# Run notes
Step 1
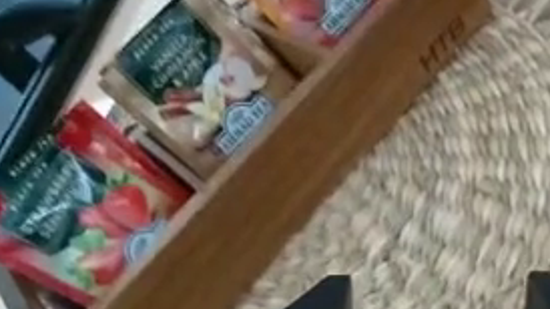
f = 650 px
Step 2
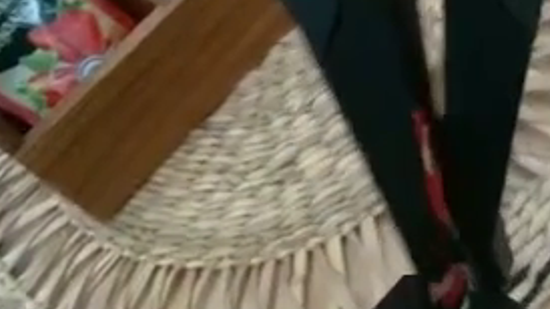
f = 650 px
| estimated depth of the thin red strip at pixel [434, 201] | 9.0 centimetres |
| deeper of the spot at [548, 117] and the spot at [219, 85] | the spot at [219, 85] |
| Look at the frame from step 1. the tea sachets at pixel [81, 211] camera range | 29.3 centimetres |
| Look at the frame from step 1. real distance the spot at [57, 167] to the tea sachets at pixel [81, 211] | 2.1 centimetres |
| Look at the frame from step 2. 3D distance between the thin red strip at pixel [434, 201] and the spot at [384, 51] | 2.2 centimetres |
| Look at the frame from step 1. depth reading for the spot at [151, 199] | 30.5 centimetres |
